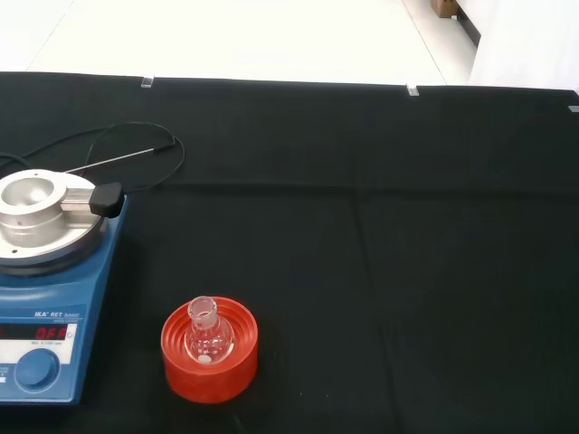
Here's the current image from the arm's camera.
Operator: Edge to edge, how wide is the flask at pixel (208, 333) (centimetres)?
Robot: Approx. 4.5 cm.
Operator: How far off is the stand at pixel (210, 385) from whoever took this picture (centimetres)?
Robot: Approx. 52.2 cm.
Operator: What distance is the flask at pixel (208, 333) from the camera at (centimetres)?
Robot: Approx. 52.9 cm.
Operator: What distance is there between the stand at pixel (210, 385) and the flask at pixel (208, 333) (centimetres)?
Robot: Approx. 4.8 cm.
